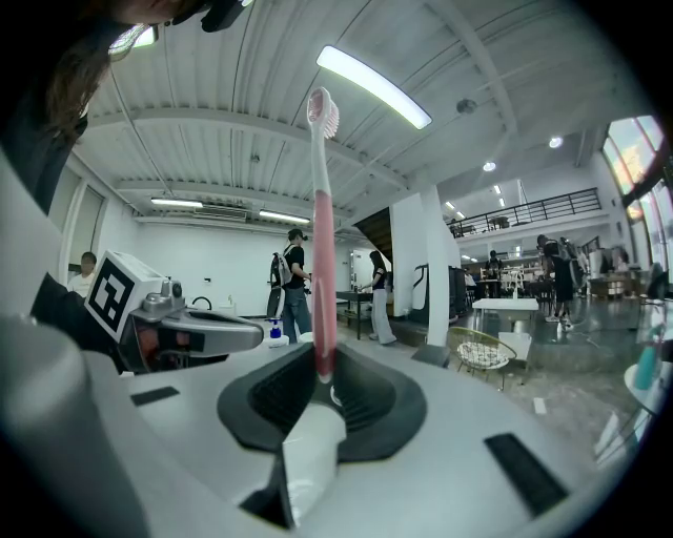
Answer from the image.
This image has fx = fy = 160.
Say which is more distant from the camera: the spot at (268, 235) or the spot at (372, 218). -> The spot at (268, 235).
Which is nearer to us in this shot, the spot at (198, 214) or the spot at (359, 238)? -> The spot at (198, 214).
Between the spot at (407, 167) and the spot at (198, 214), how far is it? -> Approx. 4.43 m.
